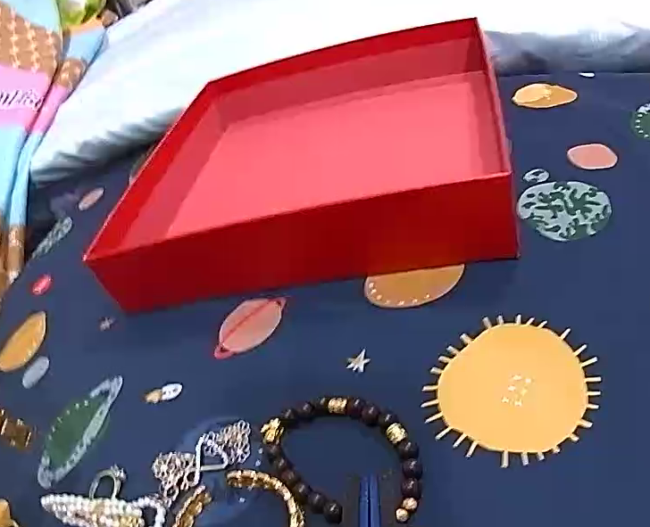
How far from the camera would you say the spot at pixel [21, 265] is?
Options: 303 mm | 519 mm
519 mm
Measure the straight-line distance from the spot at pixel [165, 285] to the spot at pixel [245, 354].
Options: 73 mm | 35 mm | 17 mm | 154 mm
73 mm
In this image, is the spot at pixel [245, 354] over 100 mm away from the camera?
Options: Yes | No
Yes
